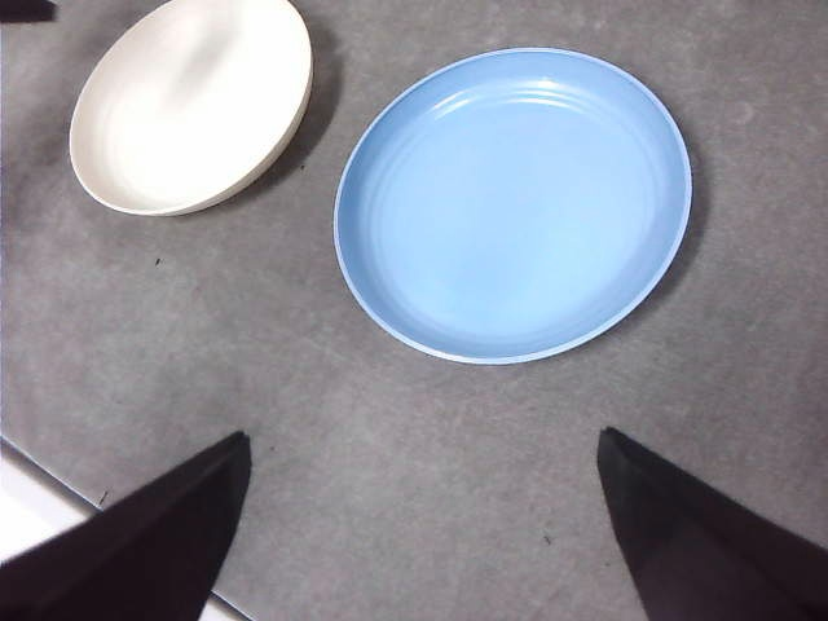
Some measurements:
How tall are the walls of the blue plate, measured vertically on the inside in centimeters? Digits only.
2
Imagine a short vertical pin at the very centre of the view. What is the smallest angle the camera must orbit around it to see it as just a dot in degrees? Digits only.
26
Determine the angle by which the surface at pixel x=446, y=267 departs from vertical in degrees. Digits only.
88
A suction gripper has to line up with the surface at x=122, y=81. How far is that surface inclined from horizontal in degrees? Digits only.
29
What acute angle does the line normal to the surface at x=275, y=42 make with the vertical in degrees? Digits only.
26
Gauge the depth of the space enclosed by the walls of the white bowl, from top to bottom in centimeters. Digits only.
2
